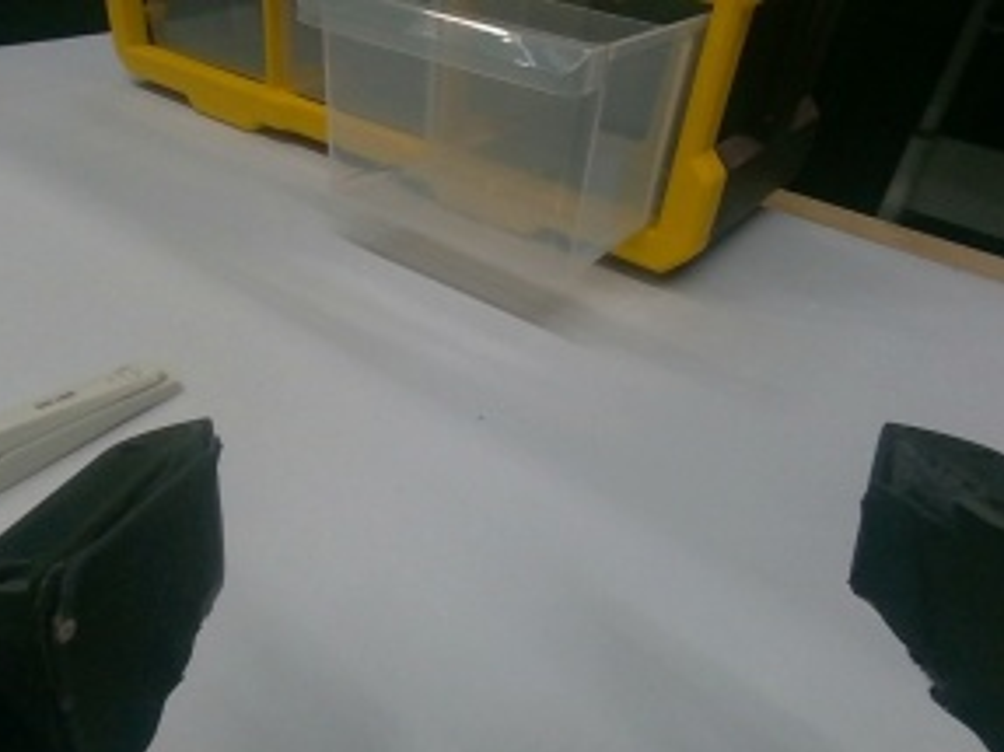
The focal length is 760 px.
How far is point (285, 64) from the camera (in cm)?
41.5
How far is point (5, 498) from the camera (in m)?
0.199
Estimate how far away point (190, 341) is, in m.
0.264
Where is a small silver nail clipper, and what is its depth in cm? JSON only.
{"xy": [47, 428], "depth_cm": 20.9}
